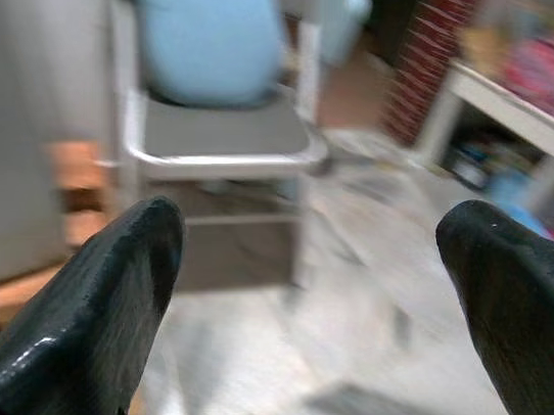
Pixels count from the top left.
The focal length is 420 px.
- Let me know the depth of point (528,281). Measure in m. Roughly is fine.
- 0.07 meters
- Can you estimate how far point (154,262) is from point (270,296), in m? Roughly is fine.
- 0.99 meters
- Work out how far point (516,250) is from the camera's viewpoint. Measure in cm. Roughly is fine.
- 7 centimeters
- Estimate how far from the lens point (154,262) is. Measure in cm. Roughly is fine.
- 8 centimeters
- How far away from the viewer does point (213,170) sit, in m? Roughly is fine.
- 0.79 meters
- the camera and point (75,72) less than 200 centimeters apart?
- Yes
